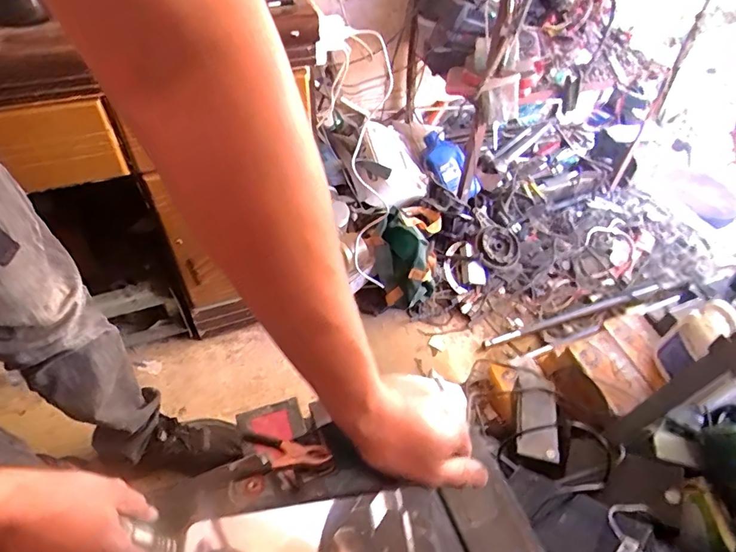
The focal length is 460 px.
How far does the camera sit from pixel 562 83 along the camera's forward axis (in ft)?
3.363

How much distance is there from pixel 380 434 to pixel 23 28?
67.0cm

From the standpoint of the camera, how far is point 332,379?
0.295 metres

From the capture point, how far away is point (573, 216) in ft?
4.133

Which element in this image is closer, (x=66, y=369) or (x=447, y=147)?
(x=66, y=369)

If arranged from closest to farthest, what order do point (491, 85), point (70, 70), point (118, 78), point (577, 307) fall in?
point (118, 78) < point (70, 70) < point (491, 85) < point (577, 307)

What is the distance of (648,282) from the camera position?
1181 mm

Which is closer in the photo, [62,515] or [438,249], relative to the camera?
[62,515]

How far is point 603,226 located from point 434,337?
585 mm

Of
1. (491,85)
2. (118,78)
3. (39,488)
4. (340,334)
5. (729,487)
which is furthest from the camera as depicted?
(491,85)

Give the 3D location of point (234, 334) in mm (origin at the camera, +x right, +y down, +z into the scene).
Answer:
(-332, 145, 1141)

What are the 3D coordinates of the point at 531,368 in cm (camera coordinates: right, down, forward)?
(33.6, 19.0, 94.2)

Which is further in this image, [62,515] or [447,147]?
[447,147]

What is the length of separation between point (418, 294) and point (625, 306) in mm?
507

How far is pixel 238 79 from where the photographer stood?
194 mm

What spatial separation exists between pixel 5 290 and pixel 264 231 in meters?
0.459

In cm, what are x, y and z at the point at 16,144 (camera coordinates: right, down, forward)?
(-50.5, -18.9, 65.8)

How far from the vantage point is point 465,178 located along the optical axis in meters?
1.193

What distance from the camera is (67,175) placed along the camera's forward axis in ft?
2.301

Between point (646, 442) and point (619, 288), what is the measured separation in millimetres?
534

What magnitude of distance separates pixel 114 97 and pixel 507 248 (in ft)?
3.574

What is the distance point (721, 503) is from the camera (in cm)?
70.8

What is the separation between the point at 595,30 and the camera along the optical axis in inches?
39.63
